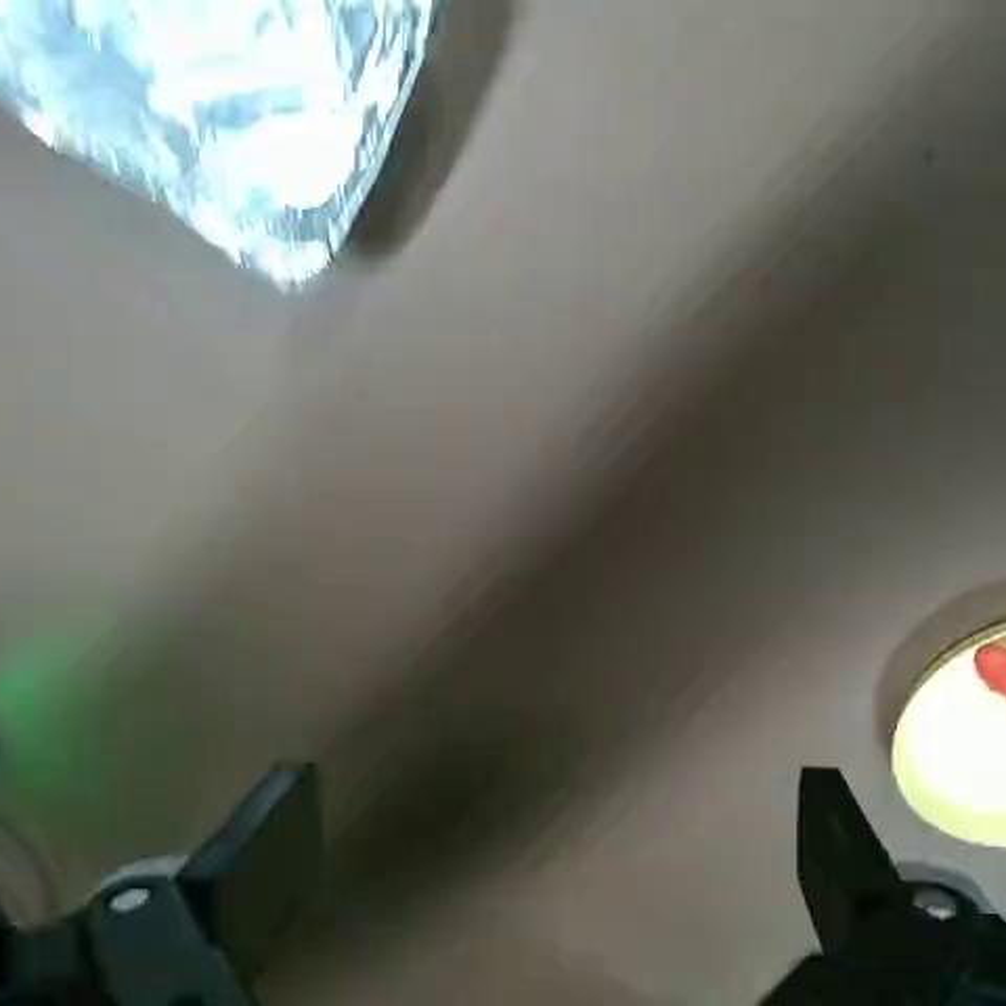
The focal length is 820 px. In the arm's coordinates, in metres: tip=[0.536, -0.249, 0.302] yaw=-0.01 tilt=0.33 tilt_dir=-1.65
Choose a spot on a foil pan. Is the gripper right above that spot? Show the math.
Foil pan: at (248, 114)
Spot straight below the gripper: (613, 359)
Offset right in the picture ≈ -0.167 m
Offset up in the picture ≈ 0.119 m
Picture right, in the arm's axes = (cos(yaw), sin(yaw)) = (cos(-0.01), sin(-0.01)) = (1.000, -0.010)
Picture up, in the arm's axes = (-sin(yaw), cos(yaw)) = (0.010, 1.000)
Move = offset right * picture right + offset up * picture up = -0.167 * (1.000, -0.010) + 0.119 * (0.010, 1.000) = (-0.166, 0.121) m
New position = tip + move = (0.536, -0.249) + (-0.166, 0.121) = (0.370, -0.128) m
Distance to move = sqrt((-0.166)^2 + 0.121^2) = 0.205 m
Lined up (within 0.02 m)? 0.205 >= 0.02, so no
